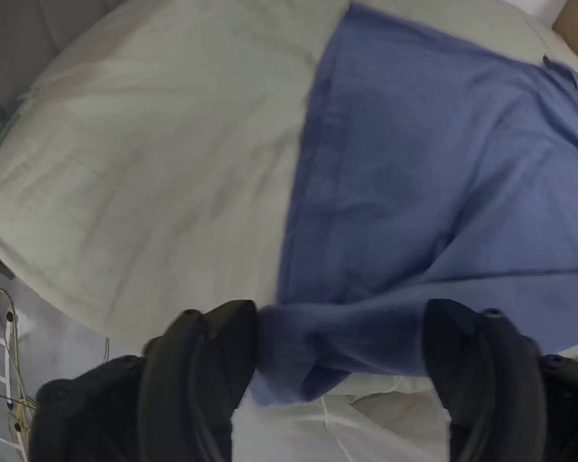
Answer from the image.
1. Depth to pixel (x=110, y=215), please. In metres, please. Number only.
0.154
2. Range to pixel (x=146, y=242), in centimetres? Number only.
14.6
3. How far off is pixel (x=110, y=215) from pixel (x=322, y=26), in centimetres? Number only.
30.2
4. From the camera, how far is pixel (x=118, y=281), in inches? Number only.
5.4
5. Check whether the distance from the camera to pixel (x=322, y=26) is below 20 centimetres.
No
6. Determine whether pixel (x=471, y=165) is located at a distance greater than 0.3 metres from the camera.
No
